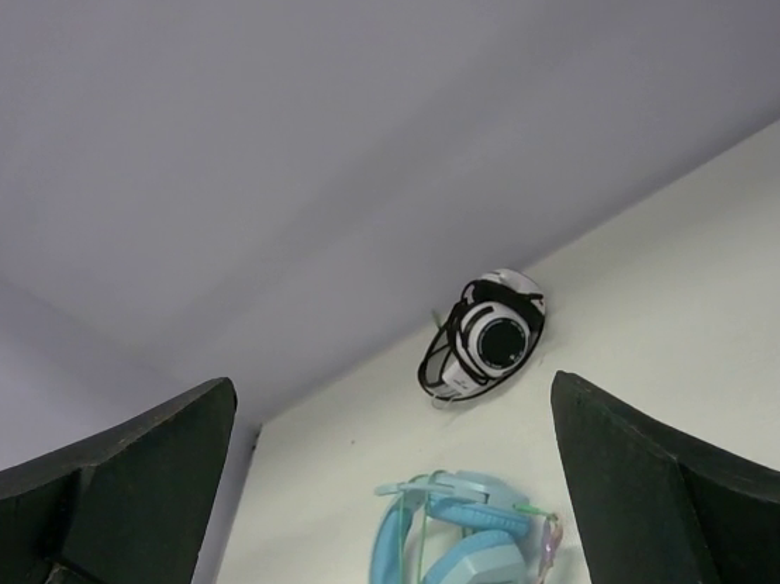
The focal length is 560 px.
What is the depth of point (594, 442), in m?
0.117
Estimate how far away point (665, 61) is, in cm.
64.1
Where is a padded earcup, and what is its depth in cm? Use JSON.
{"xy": [475, 517], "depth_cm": 51.7}
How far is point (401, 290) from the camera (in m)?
0.907
